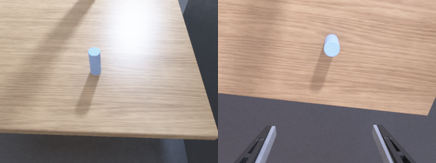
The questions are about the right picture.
Question: From the cylinder at [331, 46], how far is the spot at [281, 150], in inches?
Answer: 58.7 inches

Question: Are the camera and the cylinder at [331, 46] separated by more than 20 inches?
Answer: no

Question: Please identify which of the spot at [240, 71] and the spot at [281, 150] is nearest the camera.
Answer: the spot at [240, 71]

Question: Which sits closer to the camera, the spot at [242, 27] or the spot at [332, 90], in this frame?
Answer: the spot at [242, 27]

